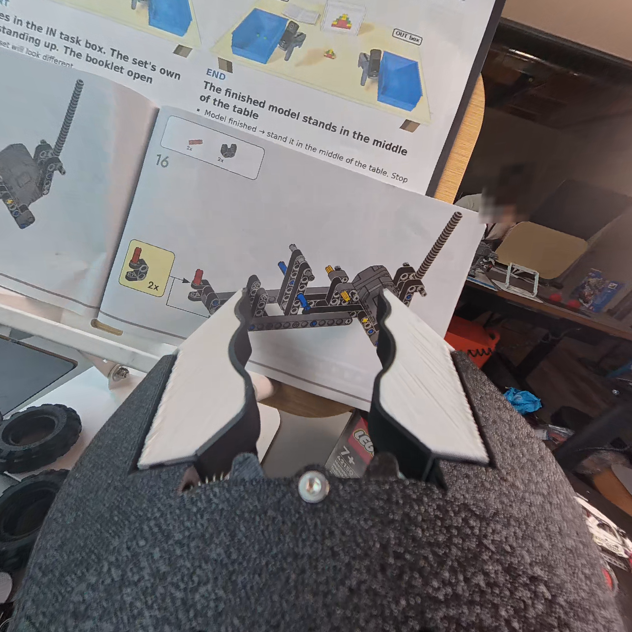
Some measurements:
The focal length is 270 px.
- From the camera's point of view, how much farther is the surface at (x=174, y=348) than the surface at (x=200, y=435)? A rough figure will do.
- about 0.09 m
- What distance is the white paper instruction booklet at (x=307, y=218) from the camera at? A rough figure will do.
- about 0.15 m
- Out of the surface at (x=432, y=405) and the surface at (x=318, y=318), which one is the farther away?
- the surface at (x=318, y=318)
